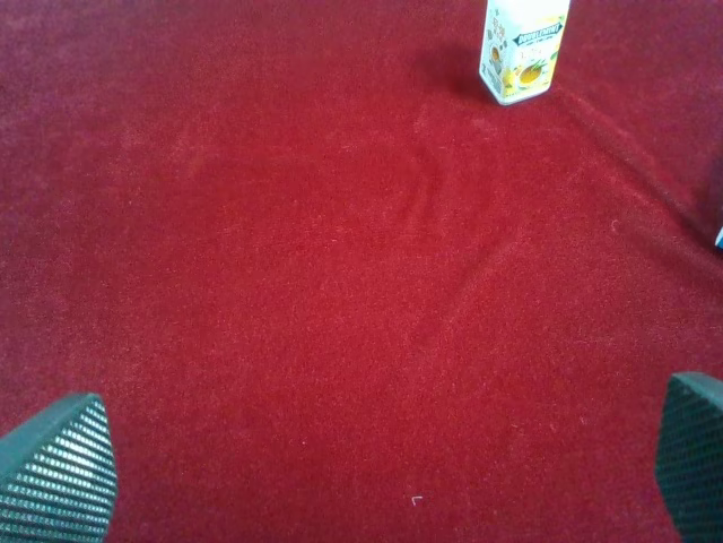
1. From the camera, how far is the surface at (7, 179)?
479 mm.
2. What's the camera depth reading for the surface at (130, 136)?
501 mm.
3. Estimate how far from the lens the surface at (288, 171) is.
480 mm.
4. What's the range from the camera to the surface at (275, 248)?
444 mm.
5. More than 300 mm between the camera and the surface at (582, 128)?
Yes.
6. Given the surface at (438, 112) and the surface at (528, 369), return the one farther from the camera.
The surface at (438, 112).
